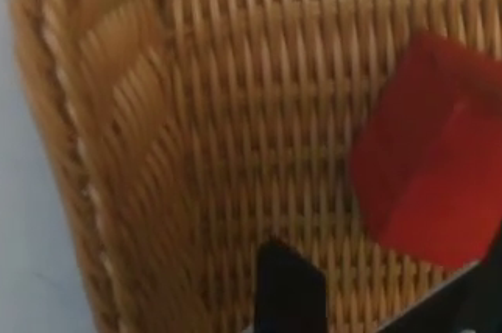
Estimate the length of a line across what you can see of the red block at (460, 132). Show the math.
Actual size ≈ 6.4 cm
Edges: (397, 252), (499, 61)
Size in pixels = √((499 − 397)² + (252 − 61)²) = 217 px
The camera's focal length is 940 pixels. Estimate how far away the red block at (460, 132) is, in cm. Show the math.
Distance from the camera = focal length × actual size / size in pixels = 940 × 6.4 / 217 = 27.7 cm
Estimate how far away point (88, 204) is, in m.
0.253
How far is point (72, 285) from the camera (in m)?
0.351
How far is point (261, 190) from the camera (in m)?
0.315
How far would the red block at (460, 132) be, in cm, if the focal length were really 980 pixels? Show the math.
Distance from the camera = focal length × actual size / size in pixels = 980 × 6.4 / 217 = 28.9 cm
